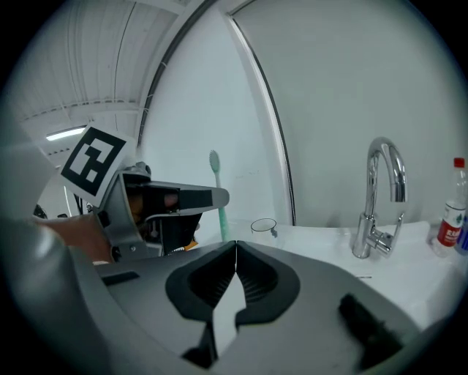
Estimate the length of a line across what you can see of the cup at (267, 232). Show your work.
Physical size ≈ 7.3 cm
Opposite edges: (251, 232), (277, 232)
Size in pixels = 277 − 251 = 26 px
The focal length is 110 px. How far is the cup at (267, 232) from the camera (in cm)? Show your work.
Distance = focal length × physical size / size in pixels = 110 × 7.3 / 26 = 30.9 cm
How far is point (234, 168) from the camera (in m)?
0.451
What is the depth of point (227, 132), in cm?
43.9
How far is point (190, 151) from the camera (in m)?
0.664
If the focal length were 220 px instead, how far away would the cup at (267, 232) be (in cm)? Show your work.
Distance = focal length × physical size / size in pixels = 220 × 7.3 / 26 = 61.8 cm
